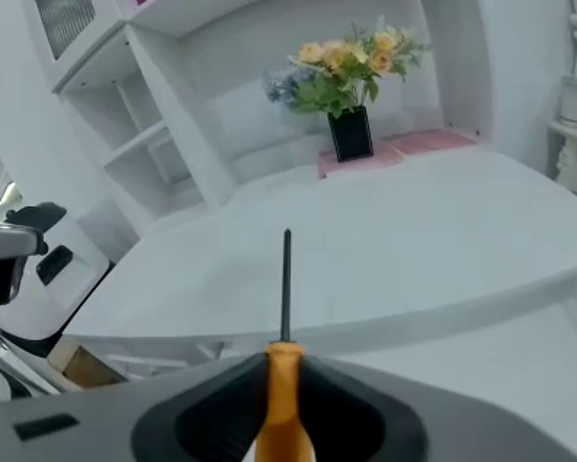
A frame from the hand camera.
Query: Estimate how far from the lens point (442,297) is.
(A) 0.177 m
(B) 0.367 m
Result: A
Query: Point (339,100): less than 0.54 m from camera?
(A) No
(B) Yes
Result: B
